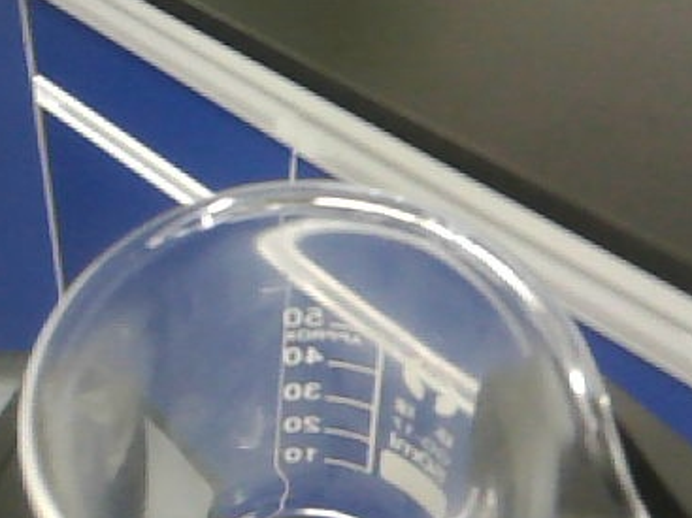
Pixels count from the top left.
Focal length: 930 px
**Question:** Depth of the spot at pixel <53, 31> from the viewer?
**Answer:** 936 millimeters

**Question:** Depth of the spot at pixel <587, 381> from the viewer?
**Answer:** 112 millimeters

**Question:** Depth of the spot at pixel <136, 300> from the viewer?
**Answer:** 110 millimeters

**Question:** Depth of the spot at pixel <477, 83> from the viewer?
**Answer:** 667 millimeters

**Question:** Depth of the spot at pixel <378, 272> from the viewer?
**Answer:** 109 millimeters

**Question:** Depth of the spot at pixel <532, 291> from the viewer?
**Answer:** 114 millimeters

